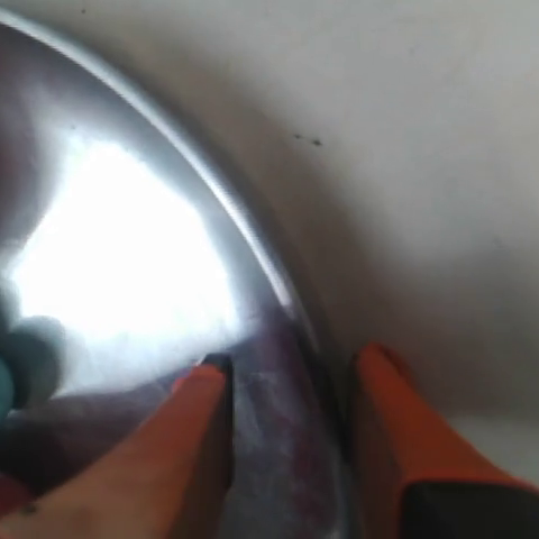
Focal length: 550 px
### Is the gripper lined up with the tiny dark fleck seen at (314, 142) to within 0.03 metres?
nope

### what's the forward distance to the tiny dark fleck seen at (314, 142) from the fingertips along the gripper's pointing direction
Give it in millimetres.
32 millimetres

